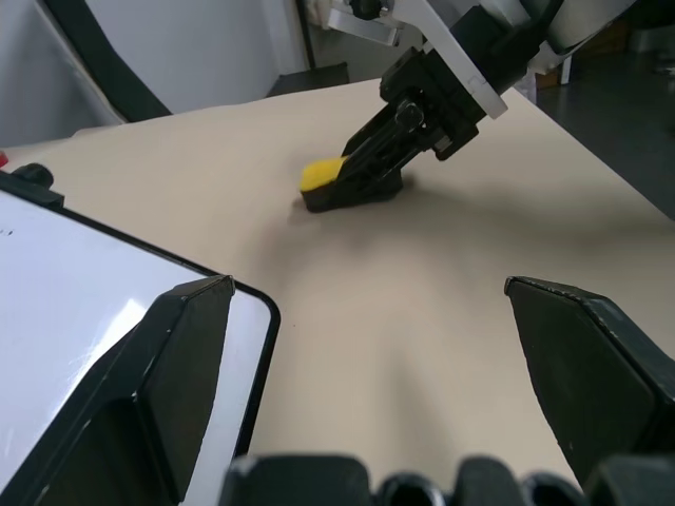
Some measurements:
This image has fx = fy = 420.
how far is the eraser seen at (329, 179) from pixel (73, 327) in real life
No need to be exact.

176 mm

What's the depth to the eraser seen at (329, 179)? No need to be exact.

278 mm

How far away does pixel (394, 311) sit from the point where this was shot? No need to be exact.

200 mm

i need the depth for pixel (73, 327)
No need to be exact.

146 mm

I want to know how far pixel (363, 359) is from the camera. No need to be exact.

180 mm

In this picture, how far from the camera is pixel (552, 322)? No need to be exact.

83 mm

